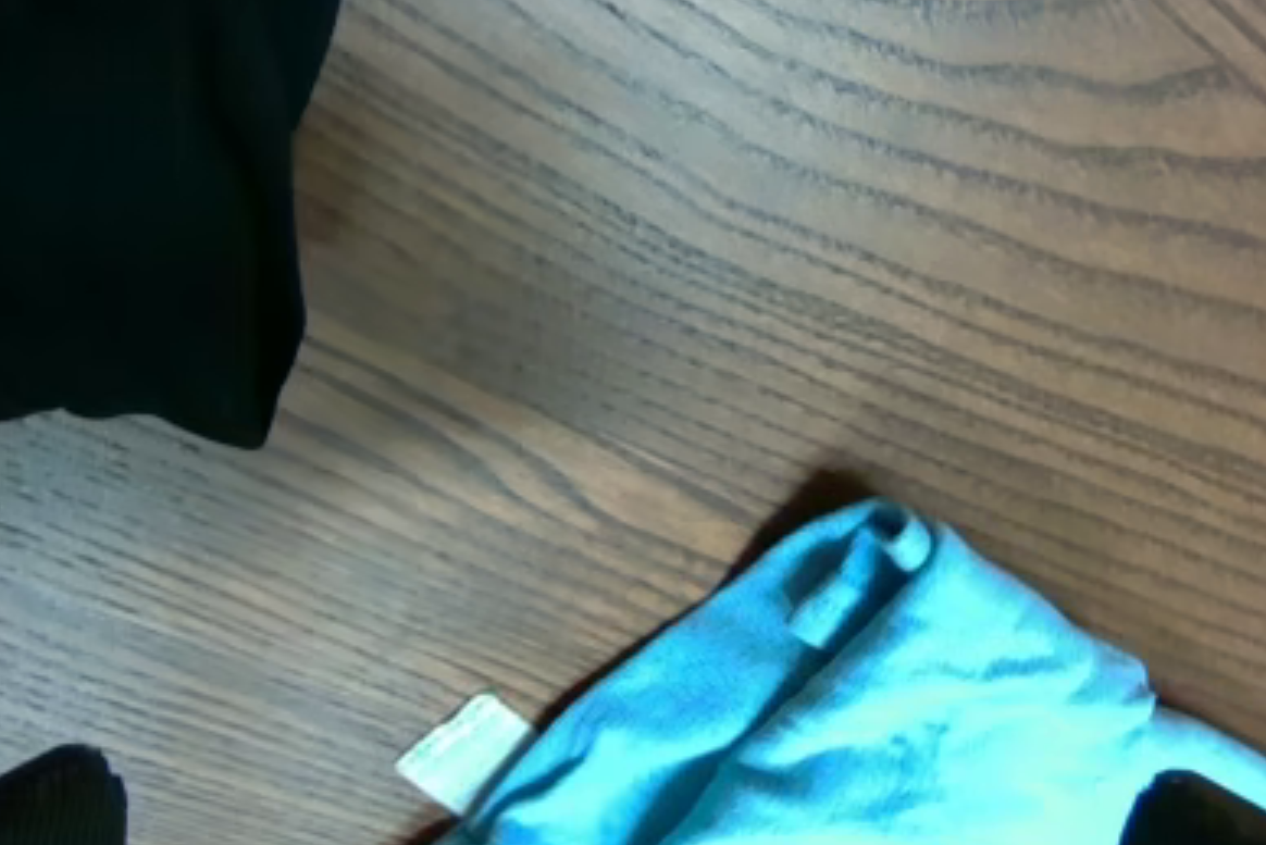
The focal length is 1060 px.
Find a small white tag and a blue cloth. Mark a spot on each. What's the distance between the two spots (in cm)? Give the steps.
Small white tag: pixel (471, 745), depth ≈ 22.5 cm
Blue cloth: pixel (797, 833), depth ≈ 21.5 cm
Gap in the image plane ≈ 6.9 cm
Depth gap = 22.5 − 21.5 = 1.0 cm
Distance = √(gap in the image plane² + depth gap²) = √(6.9² + 1.0²) = 7.0 cm
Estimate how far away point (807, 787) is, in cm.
21.4
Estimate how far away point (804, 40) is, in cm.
18.2
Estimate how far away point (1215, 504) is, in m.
0.245
